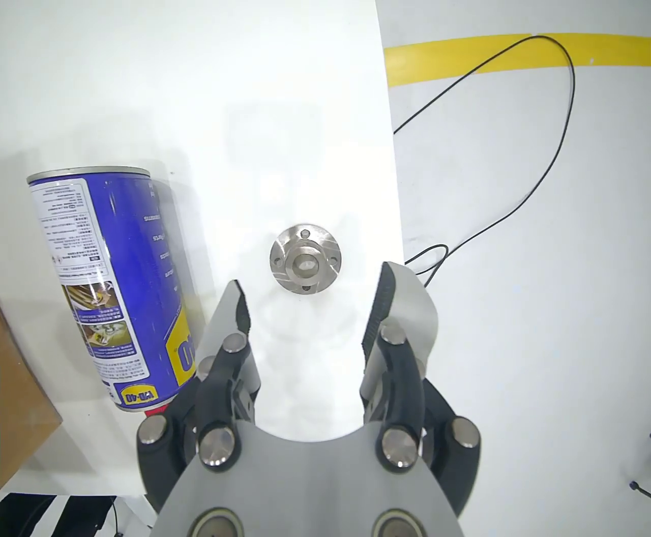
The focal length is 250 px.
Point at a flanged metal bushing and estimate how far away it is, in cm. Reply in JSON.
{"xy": [306, 256], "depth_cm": 18.3}
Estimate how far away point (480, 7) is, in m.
0.610
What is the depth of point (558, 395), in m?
0.940
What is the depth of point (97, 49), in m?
0.149
